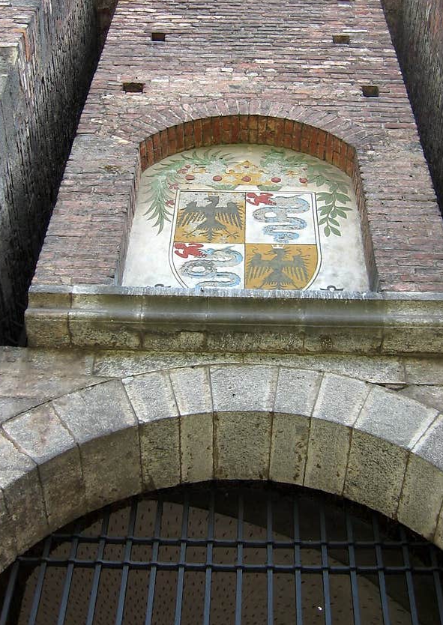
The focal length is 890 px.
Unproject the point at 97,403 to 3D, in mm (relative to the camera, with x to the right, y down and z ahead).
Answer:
(-552, 404, 3965)

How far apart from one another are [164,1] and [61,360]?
3665 millimetres

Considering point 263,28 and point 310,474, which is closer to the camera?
point 310,474

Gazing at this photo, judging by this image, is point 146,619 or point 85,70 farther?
point 85,70

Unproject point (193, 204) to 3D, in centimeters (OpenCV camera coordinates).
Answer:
(-16, -62, 514)

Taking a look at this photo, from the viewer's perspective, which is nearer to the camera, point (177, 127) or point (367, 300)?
point (367, 300)

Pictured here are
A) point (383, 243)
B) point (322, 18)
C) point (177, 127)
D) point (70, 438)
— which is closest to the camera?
point (70, 438)

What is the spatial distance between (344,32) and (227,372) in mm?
3292

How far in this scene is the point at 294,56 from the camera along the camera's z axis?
5.99 meters

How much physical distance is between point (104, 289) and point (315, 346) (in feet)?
3.42

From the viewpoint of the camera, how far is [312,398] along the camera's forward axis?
402 centimetres

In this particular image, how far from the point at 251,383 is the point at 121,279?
100 cm

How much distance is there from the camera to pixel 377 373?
4.12 meters

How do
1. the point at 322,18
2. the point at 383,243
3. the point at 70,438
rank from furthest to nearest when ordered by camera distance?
the point at 322,18, the point at 383,243, the point at 70,438

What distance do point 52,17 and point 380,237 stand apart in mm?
3178

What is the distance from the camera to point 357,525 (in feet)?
18.5

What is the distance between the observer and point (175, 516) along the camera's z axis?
19.5 feet

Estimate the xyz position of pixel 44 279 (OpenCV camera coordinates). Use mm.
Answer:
(-860, -163, 4336)

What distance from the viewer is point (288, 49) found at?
606cm

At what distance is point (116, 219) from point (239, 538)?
5.77 ft

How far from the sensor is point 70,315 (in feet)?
13.7

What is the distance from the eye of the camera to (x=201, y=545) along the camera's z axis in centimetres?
406

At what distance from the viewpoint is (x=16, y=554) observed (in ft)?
12.9
